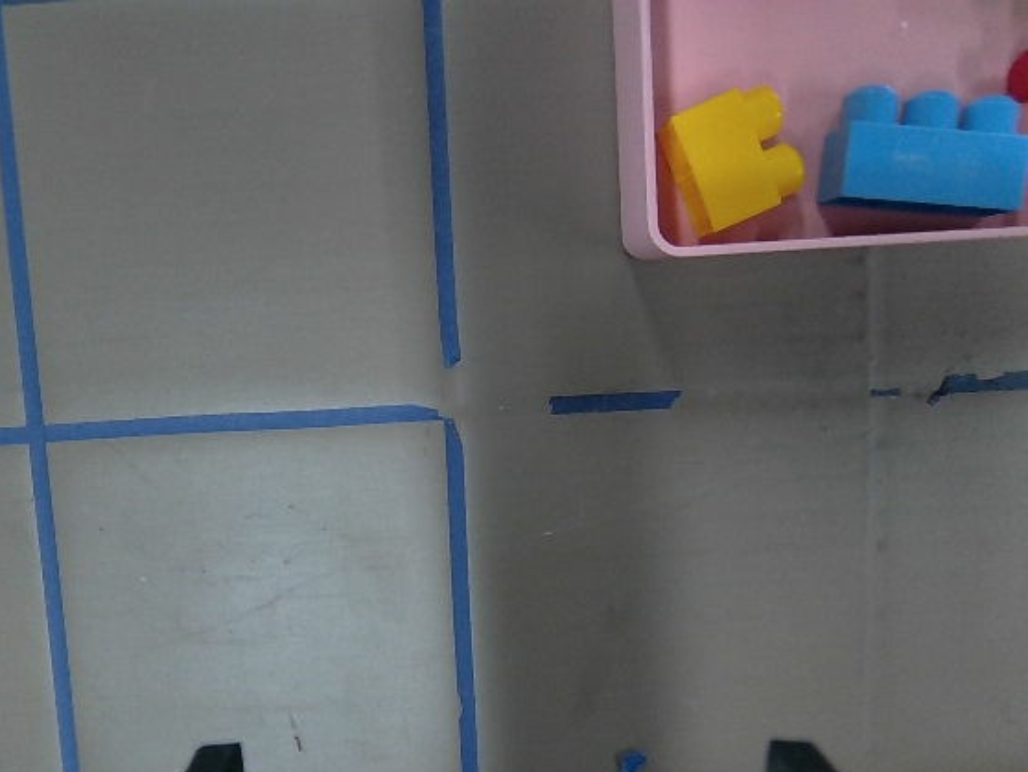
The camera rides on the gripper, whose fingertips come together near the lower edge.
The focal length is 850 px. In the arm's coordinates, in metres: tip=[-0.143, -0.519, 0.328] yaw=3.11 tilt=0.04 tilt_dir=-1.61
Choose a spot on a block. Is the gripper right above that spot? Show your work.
Block: pixel (940, 157)
Going straight down, the gripper lands at: (469, 502)
Offset right in the picture: about 0.241 m
Offset up in the picture: about 0.180 m
Picture right, in the arm's axes = (cos(yaw), sin(yaw)) = (cos(3.11), sin(3.11)) = (-1.000, 0.032)
Picture up, in the arm's axes = (-sin(yaw), cos(yaw)) = (-0.032, -1.000)
Move = offset right * picture right + offset up * picture up = 0.241 * (-1.000, 0.032) + 0.180 * (-0.032, -1.000) = (-0.247, -0.172) m
Target = tip + move = (-0.143, -0.519) + (-0.247, -0.172) = (-0.390, -0.691) m
Length of the move = sqrt((-0.247)^2 + (-0.172)^2) = 0.301 m
Lined up (within 0.02 m)? 0.301 >= 0.02, so no
